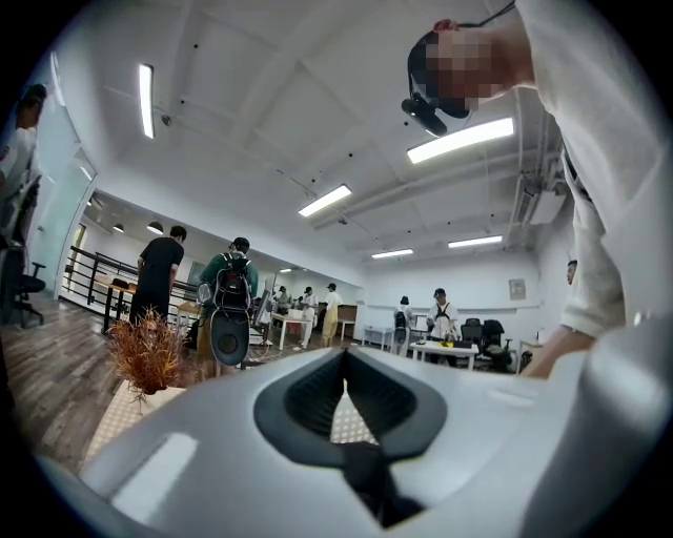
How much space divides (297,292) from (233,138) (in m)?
5.03

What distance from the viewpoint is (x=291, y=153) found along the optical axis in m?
2.40

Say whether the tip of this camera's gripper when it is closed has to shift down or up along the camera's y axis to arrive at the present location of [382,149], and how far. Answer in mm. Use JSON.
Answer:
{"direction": "up", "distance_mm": 1940}

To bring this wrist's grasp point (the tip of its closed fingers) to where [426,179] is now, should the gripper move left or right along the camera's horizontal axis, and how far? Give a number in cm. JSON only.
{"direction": "right", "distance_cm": 147.6}

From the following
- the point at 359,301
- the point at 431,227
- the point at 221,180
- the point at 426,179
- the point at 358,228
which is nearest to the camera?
the point at 426,179

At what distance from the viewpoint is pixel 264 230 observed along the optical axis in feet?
11.34

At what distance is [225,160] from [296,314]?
380.6 centimetres

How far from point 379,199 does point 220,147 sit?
10.876 ft

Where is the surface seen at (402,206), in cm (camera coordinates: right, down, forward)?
(136.0, -133.6, 314.8)

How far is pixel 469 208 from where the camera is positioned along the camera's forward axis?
2.65 metres

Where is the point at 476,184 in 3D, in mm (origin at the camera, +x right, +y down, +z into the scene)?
(2455, -1501, 2093)

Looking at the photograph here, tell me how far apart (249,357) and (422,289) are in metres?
4.69

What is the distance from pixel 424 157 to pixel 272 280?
3.26 metres

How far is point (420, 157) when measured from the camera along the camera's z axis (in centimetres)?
140.3

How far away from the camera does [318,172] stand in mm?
2784

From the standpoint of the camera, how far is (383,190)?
9.711 feet

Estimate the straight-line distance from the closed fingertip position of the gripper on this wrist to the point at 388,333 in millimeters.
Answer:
5084

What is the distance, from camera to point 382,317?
4954 millimetres

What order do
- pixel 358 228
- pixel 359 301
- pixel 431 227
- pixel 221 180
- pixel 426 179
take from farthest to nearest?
pixel 359 301 → pixel 358 228 → pixel 431 227 → pixel 221 180 → pixel 426 179

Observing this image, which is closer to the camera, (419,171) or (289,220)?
(419,171)

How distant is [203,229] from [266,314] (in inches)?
83.16

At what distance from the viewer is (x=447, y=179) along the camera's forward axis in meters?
2.18

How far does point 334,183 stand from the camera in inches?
117.76

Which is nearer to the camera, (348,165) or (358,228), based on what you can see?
(348,165)

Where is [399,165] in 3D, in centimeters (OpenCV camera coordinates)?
(102.1, -175.4, 232.3)

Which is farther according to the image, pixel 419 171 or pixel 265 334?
pixel 265 334

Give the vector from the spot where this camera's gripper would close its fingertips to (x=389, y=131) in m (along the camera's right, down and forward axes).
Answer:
(0.725, -2.035, 1.706)
